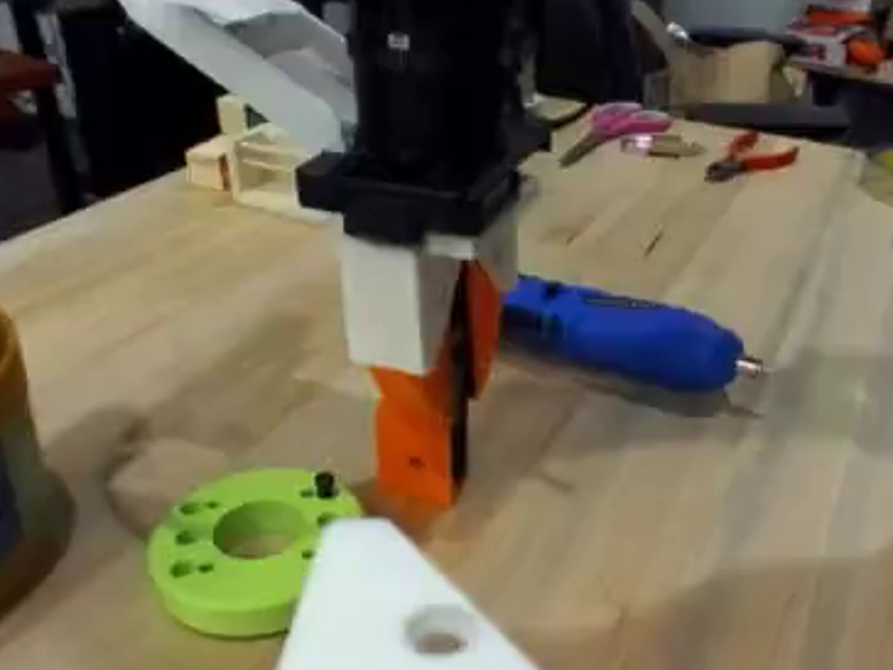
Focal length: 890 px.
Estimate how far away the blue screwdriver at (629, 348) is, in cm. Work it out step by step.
True size: about 4.2 cm
Edges: (623, 375), (641, 303)
Apparent size = sqrt((641 - 623)^2 + (375 - 303)^2) = 74 px
Depth = focal length * true size / apparent size = 890 * 4.2 / 74 = 50.5 cm
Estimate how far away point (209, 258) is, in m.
0.636
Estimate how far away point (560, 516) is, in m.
0.425
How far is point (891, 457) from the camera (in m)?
0.479
